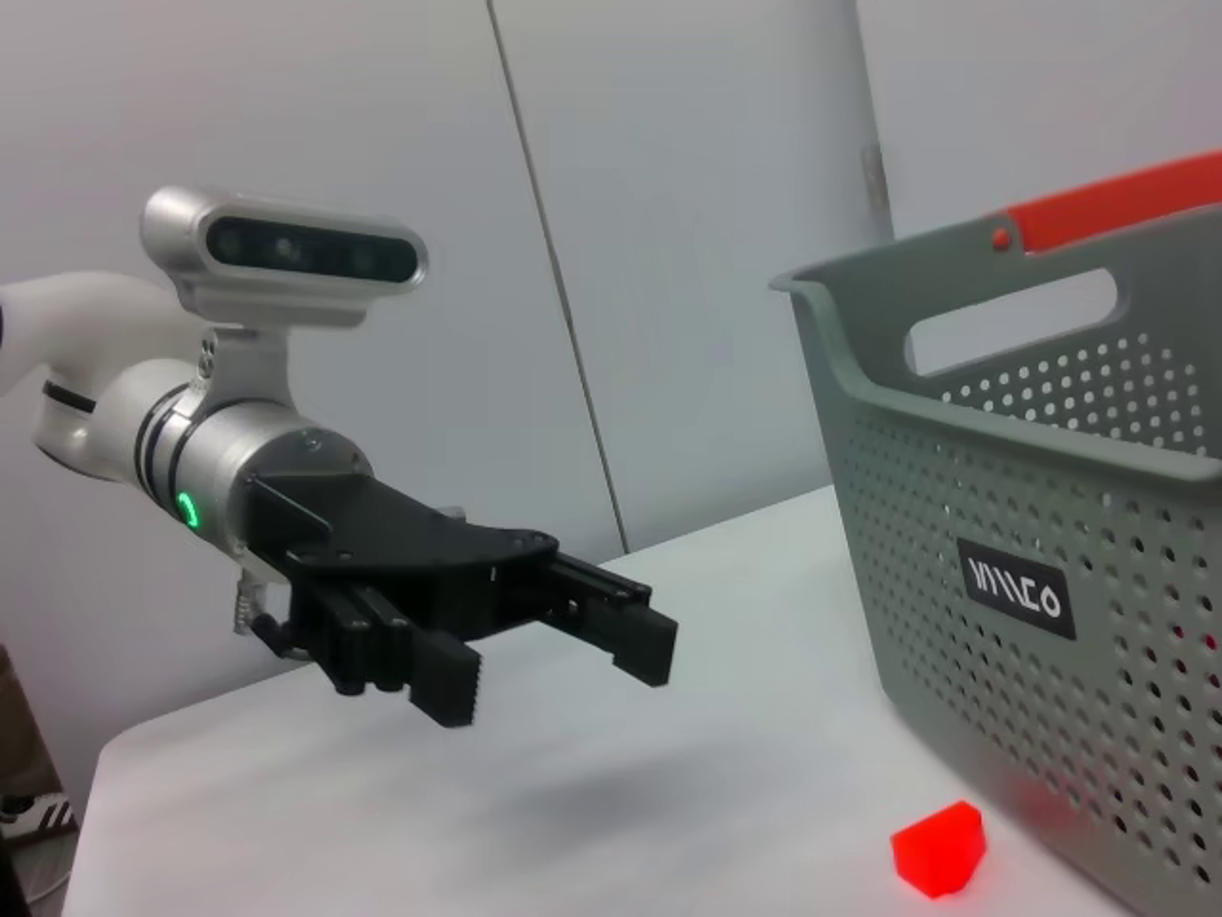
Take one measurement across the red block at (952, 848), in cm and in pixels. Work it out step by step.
Real size: about 3.2 cm
Edges: (900, 875), (982, 834)
Size in the image = sqrt((982 - 900)^2 + (875 - 834)^2) = 92 px
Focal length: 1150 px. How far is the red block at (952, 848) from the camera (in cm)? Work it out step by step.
Distance = focal length * real size / size in the image = 1150 * 3.2 / 92 = 40.0 cm
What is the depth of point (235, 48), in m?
0.701
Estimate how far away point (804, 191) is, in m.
0.822
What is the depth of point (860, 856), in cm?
42.1
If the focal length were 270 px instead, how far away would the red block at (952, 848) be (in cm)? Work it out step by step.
Distance = focal length * real size / size in the image = 270 * 3.2 / 92 = 9.4 cm
